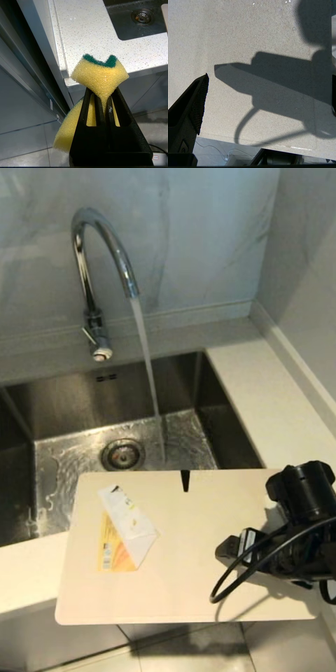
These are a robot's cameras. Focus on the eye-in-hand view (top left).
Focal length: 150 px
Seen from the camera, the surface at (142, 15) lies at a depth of 745 mm.
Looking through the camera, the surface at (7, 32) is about 189 mm away.
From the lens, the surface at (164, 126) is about 1130 mm away.
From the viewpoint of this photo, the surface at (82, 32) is 425 mm away.
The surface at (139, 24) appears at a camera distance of 721 mm.
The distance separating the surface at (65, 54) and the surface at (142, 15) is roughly 556 mm.
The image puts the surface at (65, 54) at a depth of 397 mm.
